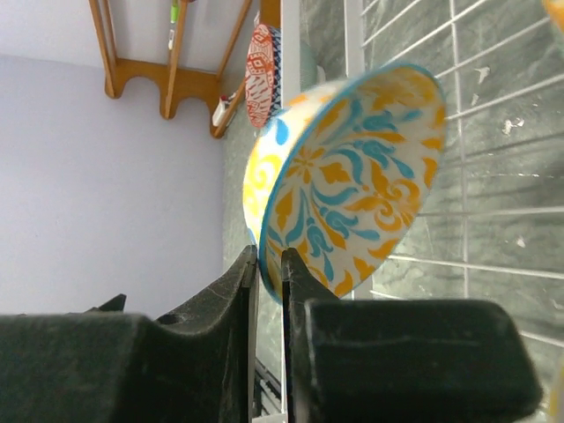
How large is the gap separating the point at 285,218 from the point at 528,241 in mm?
137

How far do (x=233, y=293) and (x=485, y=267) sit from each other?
18.4cm

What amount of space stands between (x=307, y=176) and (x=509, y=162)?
0.12 metres

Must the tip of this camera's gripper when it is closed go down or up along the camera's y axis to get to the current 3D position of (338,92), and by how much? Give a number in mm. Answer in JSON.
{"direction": "up", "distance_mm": 62}

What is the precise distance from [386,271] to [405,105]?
0.17 meters

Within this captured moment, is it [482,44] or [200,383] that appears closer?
[200,383]

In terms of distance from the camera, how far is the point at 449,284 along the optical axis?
23.9 cm

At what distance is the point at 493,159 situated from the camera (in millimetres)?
209

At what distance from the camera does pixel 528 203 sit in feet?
0.62

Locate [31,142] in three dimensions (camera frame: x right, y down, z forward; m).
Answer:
(-0.632, -0.164, 0.840)

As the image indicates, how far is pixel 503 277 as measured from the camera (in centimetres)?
20.2

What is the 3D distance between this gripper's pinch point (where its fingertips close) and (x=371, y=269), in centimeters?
6.8

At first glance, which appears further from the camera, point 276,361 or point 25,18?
point 25,18

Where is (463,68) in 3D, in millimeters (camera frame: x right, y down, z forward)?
(118, -95, 231)

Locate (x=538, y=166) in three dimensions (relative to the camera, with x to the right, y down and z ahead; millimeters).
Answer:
(134, -23, 184)

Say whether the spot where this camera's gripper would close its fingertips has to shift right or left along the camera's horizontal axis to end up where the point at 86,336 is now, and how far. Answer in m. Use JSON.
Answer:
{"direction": "left", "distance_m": 0.016}

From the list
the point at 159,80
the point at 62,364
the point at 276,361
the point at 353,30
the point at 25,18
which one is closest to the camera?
the point at 62,364

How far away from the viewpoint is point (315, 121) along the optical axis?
0.13 meters

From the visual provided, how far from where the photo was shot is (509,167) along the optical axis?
199 millimetres

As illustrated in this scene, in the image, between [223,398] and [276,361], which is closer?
[223,398]

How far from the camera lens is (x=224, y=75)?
0.95m

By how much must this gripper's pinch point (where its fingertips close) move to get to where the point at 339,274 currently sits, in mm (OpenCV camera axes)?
(30, 18, 36)

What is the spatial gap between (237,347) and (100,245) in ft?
3.08

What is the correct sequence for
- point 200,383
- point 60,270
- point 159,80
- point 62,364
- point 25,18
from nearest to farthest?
point 62,364, point 200,383, point 25,18, point 60,270, point 159,80

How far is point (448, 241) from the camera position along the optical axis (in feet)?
0.79

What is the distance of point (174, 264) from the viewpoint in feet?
3.10

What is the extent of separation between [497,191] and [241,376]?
19.6 centimetres
